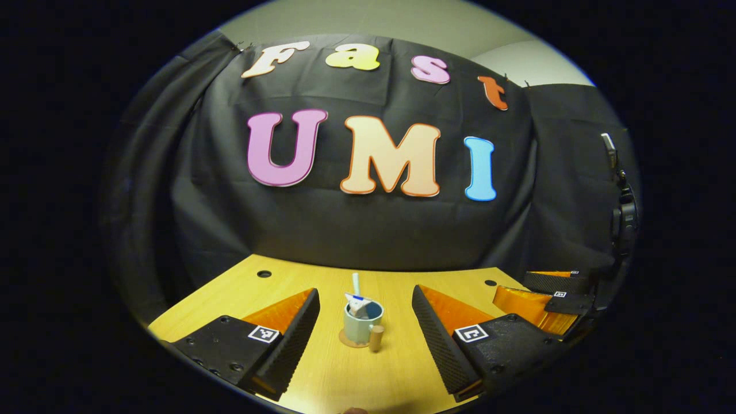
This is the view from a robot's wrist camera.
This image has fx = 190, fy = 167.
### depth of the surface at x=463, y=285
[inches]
Around 20.9in

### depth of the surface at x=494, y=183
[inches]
Around 24.6in

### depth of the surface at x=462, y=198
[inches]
Around 24.7in

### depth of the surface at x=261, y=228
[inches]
Around 23.1in

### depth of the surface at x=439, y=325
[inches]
Around 3.1in

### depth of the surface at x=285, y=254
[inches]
Around 24.7in

